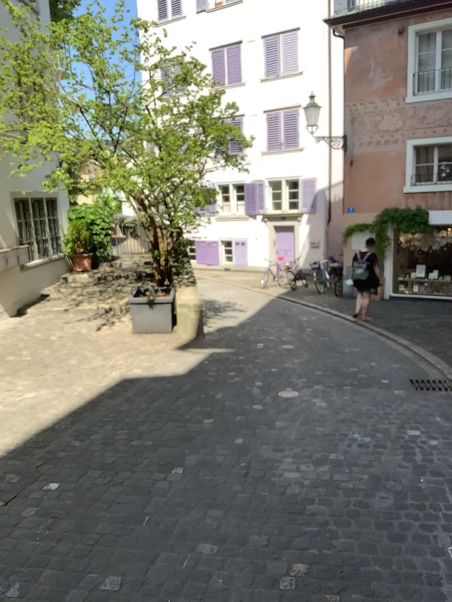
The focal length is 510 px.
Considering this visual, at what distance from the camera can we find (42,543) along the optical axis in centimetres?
256

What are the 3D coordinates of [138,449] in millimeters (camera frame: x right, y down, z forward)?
(-636, 1084, 3670)

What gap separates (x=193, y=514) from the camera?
2760 mm

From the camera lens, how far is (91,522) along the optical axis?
2.73 meters

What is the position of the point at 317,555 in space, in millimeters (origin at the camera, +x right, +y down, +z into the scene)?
(421, 1186, 2354)

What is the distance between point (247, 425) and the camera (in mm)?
4059

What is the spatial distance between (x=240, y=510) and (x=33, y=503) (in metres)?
1.22

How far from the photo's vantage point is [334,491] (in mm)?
2945

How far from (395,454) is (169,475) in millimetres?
1516

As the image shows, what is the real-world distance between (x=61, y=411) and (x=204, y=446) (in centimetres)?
161

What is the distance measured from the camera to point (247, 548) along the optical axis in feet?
8.00

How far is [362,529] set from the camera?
8.37ft

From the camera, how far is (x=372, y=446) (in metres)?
3.55

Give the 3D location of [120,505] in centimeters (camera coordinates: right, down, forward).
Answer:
(-61, 118, 289)

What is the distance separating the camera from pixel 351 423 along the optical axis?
402cm
